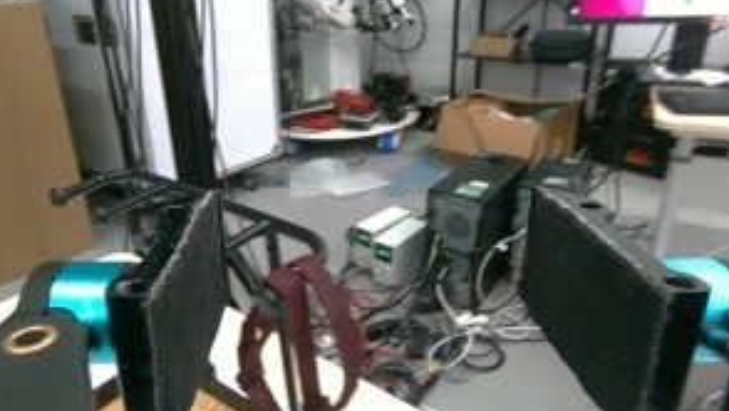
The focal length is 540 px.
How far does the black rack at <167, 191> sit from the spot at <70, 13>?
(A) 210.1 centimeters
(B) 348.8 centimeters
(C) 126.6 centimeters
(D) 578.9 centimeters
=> A
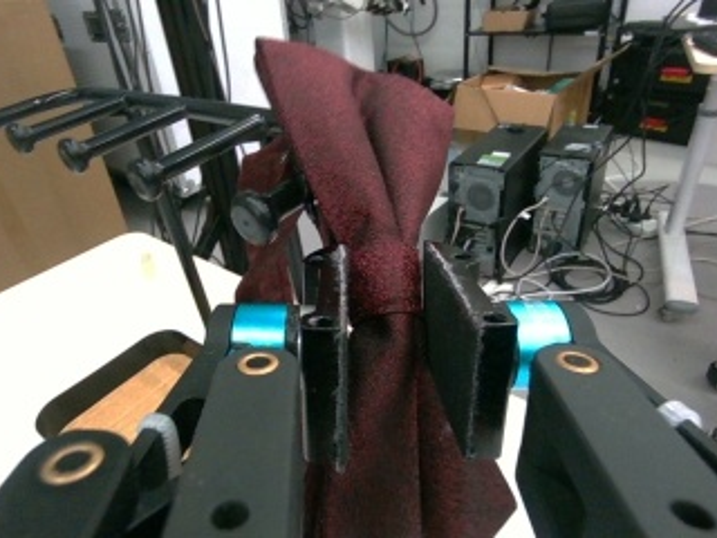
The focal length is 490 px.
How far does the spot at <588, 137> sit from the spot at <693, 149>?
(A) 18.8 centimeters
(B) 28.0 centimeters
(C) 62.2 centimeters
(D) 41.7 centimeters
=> B
